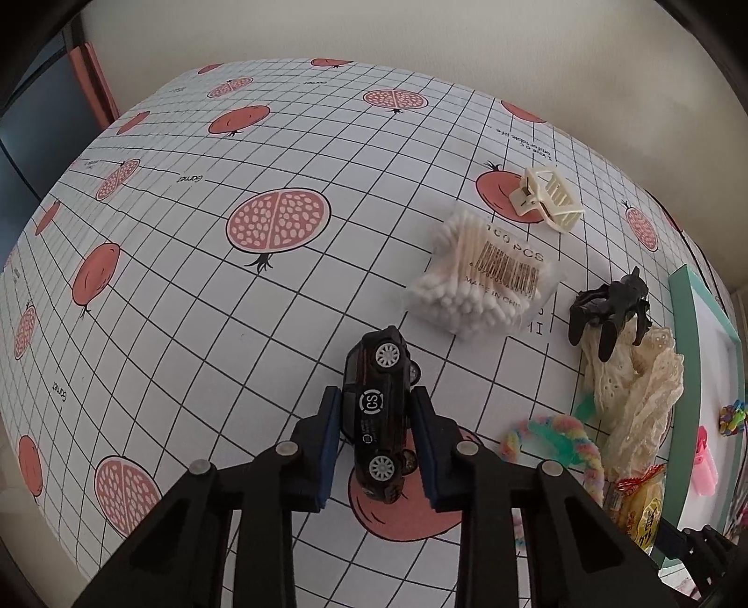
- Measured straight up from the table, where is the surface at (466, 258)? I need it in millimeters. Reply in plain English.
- The surface at (466, 258) is 33 mm above the table.
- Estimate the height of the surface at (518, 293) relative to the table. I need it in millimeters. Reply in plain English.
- Relative to the table, the height of the surface at (518, 293) is 35 mm.
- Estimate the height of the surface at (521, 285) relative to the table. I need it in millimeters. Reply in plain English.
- The surface at (521, 285) is 34 mm above the table.
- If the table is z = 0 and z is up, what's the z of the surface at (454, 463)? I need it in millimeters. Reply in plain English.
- The surface at (454, 463) is 59 mm above the table.
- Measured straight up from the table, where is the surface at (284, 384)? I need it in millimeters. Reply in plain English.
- Measured up from the table, the surface at (284, 384) is at 0 mm.
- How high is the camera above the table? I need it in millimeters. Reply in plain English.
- The camera is 140 mm above the table.
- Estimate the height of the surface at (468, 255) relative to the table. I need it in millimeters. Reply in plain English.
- Measured up from the table, the surface at (468, 255) is at 33 mm.
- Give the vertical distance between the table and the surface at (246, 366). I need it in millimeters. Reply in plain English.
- Measured up from the table, the surface at (246, 366) is at 0 mm.
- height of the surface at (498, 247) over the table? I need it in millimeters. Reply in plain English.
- Relative to the table, the height of the surface at (498, 247) is 29 mm.
